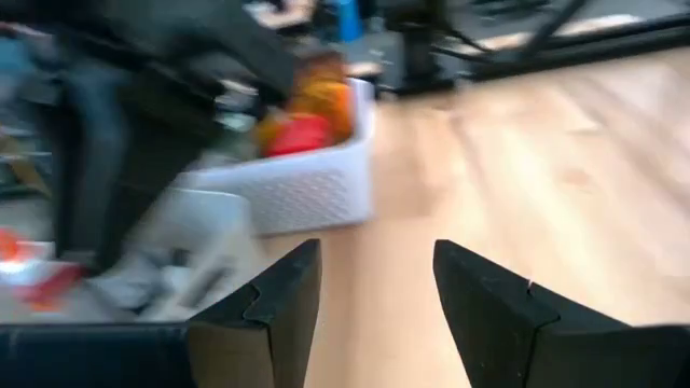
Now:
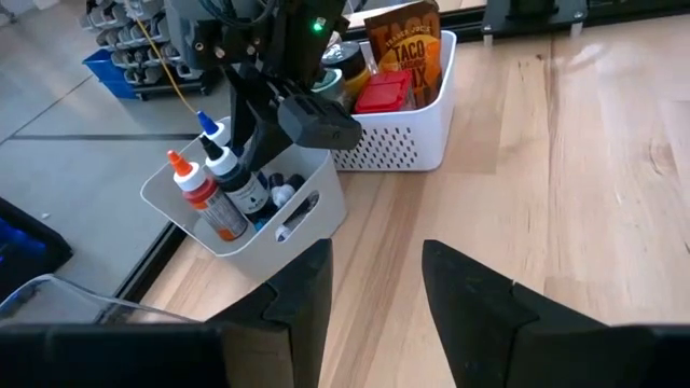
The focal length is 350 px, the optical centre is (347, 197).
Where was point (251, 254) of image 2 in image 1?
hidden
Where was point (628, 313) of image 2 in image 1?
hidden
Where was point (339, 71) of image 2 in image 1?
[242, 115]
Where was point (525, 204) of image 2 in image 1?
[473, 241]
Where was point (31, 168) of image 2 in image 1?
out of view
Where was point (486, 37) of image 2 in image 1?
[388, 95]
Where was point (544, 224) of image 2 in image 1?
[500, 259]
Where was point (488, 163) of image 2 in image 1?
[421, 205]
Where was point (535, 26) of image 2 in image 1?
[430, 83]
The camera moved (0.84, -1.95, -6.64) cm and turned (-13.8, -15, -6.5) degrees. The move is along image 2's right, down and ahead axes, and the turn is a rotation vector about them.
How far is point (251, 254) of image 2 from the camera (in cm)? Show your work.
In image 1: hidden, so can't triangulate
Depth by eye: about 28.0 cm
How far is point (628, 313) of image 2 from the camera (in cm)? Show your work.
In image 1: hidden, so can't triangulate
Depth by eye: about 23.2 cm
